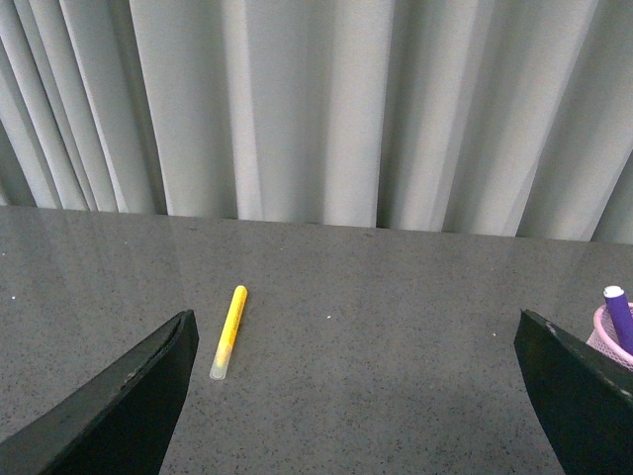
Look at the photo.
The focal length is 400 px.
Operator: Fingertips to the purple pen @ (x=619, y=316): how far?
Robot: 34.6 cm
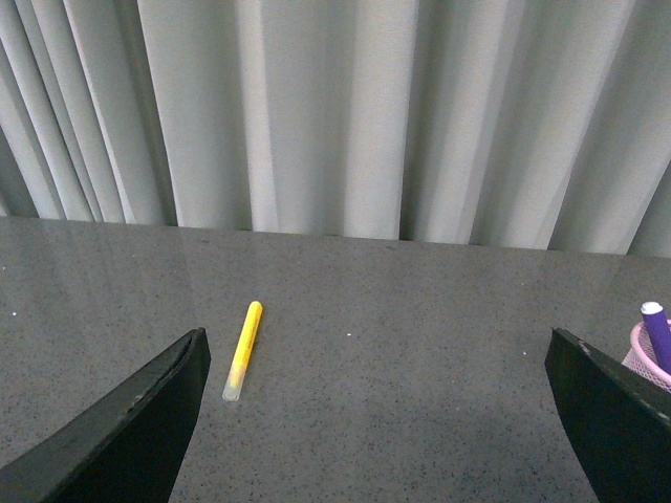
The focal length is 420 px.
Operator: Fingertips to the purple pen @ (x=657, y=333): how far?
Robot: 34.8 cm
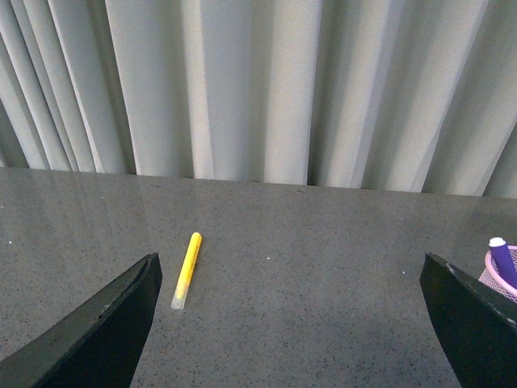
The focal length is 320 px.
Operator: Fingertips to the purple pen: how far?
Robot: 34.8 cm
